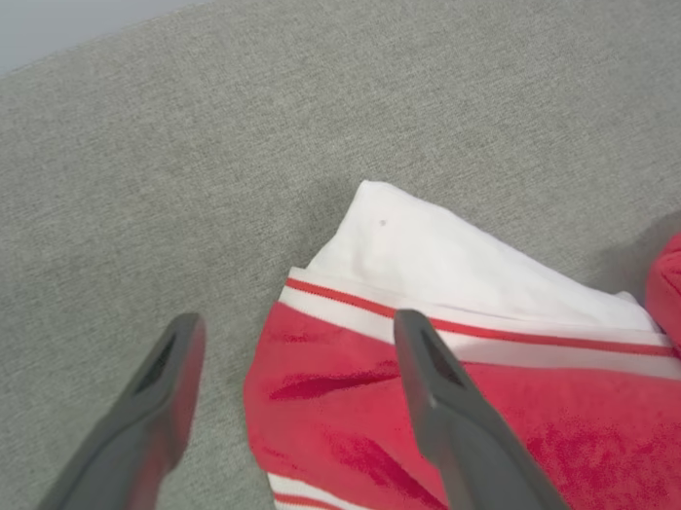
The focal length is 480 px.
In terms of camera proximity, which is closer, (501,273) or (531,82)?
(501,273)

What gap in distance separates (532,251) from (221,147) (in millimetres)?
148

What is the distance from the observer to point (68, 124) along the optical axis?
0.22 metres

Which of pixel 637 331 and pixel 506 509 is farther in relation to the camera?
pixel 637 331

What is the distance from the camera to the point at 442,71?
240mm

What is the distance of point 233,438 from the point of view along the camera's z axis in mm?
190

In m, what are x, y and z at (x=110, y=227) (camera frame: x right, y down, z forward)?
(-0.103, -0.012, 0.206)

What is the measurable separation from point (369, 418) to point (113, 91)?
191mm

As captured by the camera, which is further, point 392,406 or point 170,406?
point 392,406

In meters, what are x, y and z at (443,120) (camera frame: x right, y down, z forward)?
(0.049, -0.065, 0.232)

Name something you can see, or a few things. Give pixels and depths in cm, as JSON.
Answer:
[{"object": "garment", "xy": [659, 454], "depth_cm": 15.4}]

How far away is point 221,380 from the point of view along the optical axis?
0.19 m

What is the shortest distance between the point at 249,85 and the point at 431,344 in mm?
181

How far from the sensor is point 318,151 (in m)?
0.22

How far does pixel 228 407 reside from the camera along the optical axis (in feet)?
0.63

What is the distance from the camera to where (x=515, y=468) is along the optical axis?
67mm

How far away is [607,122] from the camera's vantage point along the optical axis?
0.781 ft

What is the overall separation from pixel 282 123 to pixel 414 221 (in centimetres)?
8.4
